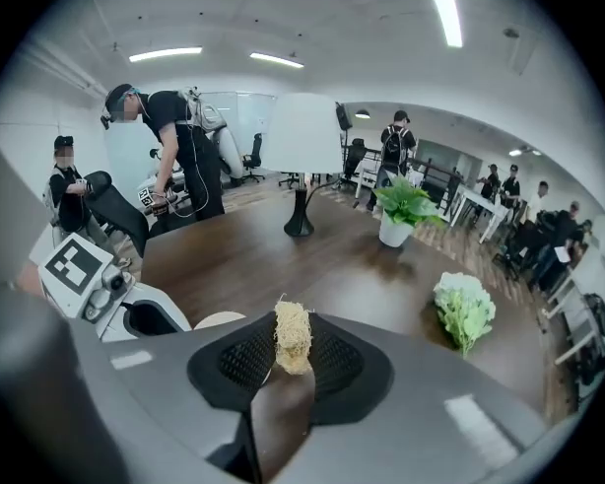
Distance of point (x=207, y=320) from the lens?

13.4 cm from the camera.

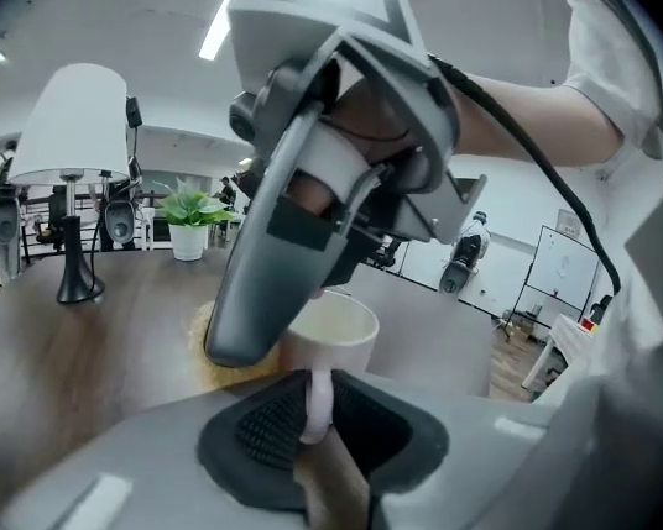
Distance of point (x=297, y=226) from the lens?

6.7 cm from the camera.

